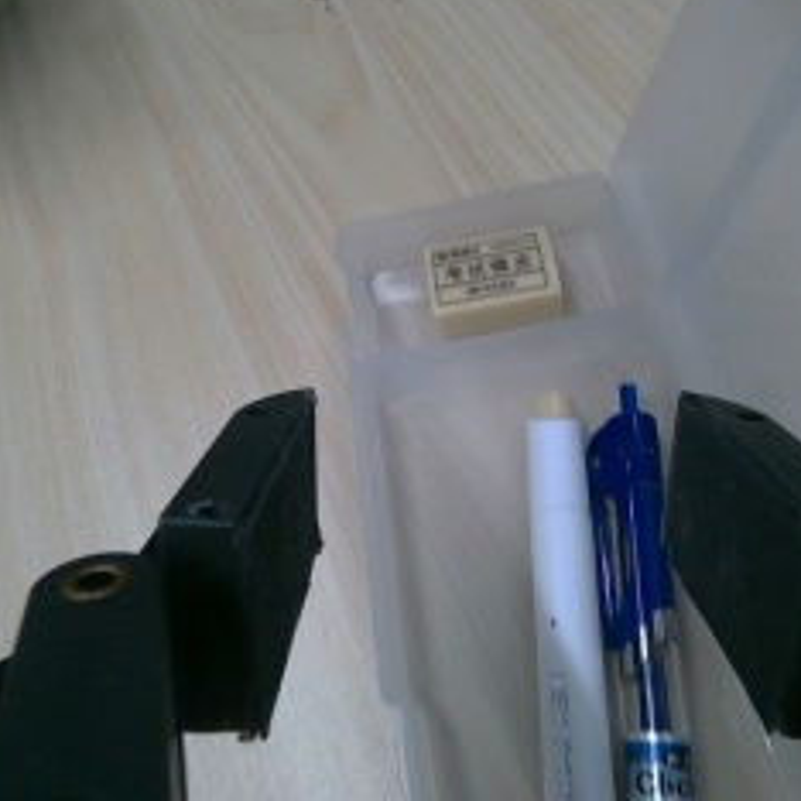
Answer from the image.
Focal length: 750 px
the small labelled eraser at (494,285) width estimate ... 3.2 centimetres
